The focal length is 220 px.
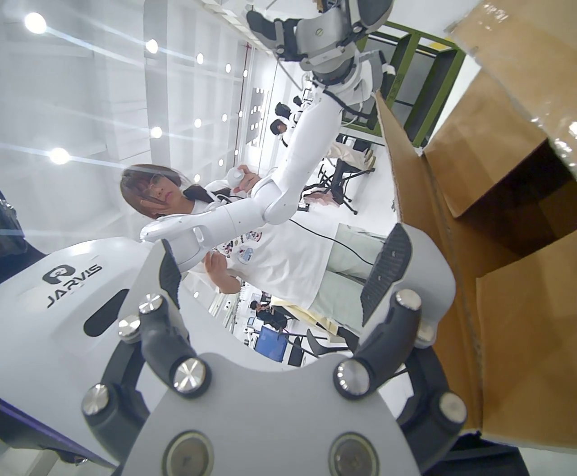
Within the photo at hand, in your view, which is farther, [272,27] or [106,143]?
[106,143]

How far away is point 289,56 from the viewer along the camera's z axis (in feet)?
0.838

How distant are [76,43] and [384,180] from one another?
13.679ft

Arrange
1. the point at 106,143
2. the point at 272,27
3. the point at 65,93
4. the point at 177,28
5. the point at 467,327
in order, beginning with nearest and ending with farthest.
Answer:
1. the point at 467,327
2. the point at 272,27
3. the point at 65,93
4. the point at 106,143
5. the point at 177,28

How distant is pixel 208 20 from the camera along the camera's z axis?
4595 mm

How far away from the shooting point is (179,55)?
4287 mm

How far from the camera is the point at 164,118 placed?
452.0 centimetres

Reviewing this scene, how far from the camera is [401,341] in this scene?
0.062 m

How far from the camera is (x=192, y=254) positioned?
510mm

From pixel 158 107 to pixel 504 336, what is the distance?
5558 millimetres

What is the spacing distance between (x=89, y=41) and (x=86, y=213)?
7.835 ft

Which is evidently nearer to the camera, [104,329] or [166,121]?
[104,329]

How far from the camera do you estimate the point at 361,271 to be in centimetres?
80.0

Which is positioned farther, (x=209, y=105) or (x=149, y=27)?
(x=209, y=105)

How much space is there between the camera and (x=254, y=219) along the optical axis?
551 millimetres

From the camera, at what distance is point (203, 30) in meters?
4.610

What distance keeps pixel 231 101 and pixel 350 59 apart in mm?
7137

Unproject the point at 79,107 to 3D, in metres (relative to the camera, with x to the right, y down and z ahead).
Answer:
(-2.722, -1.670, 2.763)

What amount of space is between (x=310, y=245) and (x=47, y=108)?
371.4 centimetres

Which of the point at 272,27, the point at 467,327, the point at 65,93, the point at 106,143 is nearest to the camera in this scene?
the point at 467,327

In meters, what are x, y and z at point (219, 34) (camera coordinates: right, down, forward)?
(-1.445, -4.848, 5.076)

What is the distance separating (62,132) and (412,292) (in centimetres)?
409.8

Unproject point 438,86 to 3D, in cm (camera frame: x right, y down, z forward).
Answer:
(108.8, -96.6, 135.0)
